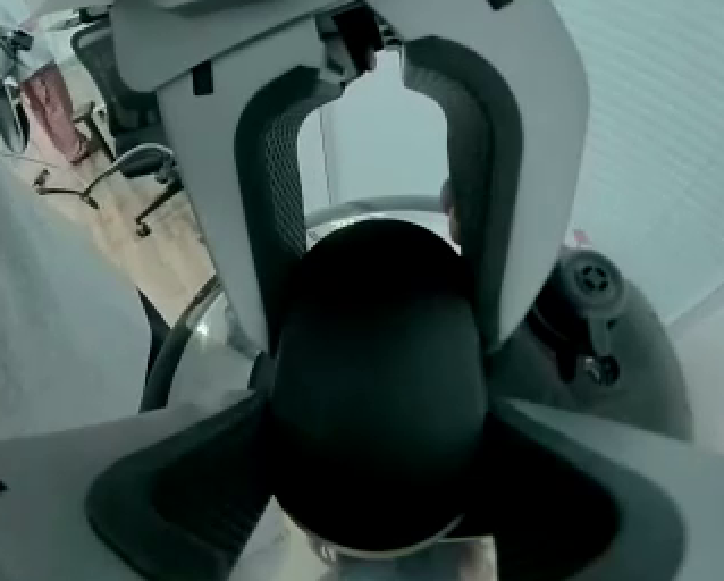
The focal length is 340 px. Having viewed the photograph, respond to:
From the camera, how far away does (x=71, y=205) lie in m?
1.632

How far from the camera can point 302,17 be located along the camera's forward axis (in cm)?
6.3

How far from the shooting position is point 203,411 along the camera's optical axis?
89mm

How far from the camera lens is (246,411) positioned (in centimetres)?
9.6

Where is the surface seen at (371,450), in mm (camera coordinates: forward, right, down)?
(94, 2, 45)

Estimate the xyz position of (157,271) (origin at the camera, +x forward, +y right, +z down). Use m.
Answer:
(1.442, -0.924, -0.064)

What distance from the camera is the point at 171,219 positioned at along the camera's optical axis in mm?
1625

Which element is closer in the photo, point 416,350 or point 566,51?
point 566,51

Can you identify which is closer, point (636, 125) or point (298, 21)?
point (298, 21)

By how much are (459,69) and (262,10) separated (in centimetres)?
4.9

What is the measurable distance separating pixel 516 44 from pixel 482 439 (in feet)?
0.346

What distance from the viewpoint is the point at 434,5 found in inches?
2.28

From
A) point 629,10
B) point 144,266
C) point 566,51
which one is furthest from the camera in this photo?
point 144,266

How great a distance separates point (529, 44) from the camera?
59 millimetres

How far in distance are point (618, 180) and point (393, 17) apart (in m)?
0.598

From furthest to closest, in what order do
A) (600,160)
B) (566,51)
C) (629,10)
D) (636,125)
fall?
(600,160), (636,125), (629,10), (566,51)

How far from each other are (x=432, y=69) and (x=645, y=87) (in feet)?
1.716

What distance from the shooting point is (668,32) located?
0.271m

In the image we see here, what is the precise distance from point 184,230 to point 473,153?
177.2cm

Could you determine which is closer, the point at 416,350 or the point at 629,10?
the point at 416,350

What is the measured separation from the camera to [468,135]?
9.1 cm

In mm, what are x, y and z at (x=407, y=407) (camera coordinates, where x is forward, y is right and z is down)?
(99, 13, 34)

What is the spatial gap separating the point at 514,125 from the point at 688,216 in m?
0.594
